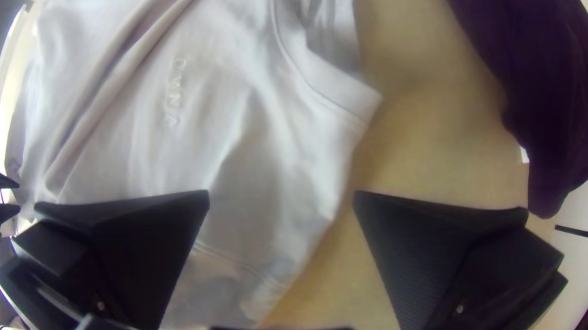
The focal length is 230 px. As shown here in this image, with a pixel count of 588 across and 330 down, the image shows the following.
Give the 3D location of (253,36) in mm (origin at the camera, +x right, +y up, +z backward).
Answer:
(-30, 95, -154)

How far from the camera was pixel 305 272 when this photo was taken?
0.523 feet

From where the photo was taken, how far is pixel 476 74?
14.6 cm

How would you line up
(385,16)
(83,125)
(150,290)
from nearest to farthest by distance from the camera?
(150,290) < (385,16) < (83,125)

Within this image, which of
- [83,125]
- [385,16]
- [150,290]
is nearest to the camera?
[150,290]

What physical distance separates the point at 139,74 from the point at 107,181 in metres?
0.106

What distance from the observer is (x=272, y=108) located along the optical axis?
0.513 feet

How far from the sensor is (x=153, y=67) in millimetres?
162

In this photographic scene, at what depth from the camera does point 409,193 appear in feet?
0.503

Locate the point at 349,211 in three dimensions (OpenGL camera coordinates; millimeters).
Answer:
(38, -33, -157)

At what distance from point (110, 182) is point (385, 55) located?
26.1 cm

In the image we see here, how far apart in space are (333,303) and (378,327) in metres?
0.054

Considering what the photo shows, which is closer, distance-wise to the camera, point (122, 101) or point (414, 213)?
point (414, 213)

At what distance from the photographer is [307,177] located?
0.517 feet

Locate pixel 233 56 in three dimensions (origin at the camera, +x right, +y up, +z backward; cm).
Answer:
(-4.5, 7.9, -15.5)

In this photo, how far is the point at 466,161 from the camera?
0.490ft

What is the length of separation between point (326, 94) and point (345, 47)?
0.049 m

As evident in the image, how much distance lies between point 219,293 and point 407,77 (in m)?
0.223

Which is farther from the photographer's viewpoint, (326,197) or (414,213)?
(326,197)

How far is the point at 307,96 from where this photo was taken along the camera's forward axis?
0.146 metres

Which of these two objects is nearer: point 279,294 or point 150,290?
point 150,290

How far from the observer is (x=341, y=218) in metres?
0.157

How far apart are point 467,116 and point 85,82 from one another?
1.238 ft
